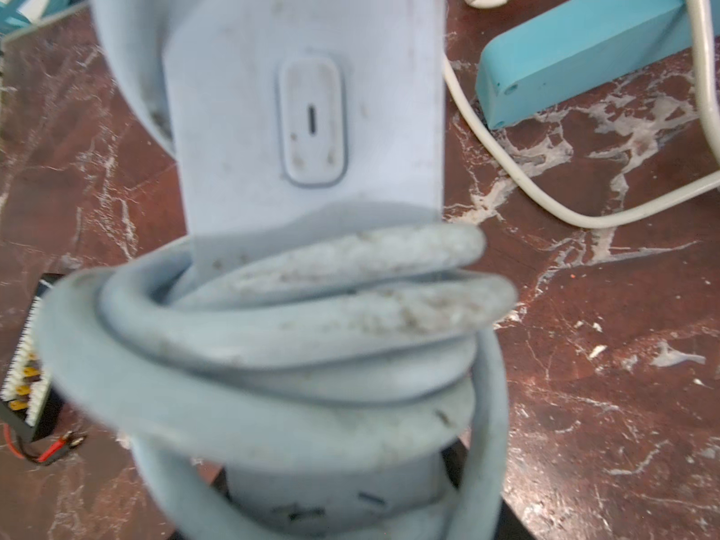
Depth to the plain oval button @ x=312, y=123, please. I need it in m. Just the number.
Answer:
0.05
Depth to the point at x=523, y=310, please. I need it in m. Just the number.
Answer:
0.21
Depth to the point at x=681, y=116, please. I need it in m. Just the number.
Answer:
0.20
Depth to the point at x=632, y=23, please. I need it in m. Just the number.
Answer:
0.17
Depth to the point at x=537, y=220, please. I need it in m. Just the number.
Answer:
0.21
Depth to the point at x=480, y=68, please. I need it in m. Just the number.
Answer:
0.20
